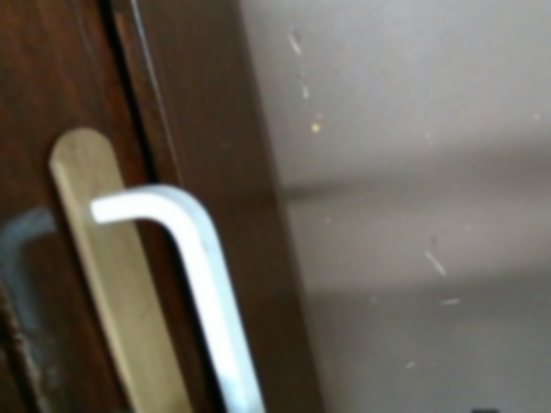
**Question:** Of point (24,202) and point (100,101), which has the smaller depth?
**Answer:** point (24,202)

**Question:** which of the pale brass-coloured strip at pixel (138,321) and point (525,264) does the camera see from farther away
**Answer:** point (525,264)

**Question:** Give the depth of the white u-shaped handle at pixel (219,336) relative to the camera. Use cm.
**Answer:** 17.3

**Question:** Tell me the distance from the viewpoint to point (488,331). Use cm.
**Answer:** 31.0

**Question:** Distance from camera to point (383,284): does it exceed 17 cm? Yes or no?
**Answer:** yes

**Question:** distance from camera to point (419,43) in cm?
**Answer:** 28.0

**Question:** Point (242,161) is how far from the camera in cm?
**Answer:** 27.2

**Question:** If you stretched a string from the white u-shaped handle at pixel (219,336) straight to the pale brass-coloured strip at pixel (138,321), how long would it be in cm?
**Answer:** 2.9

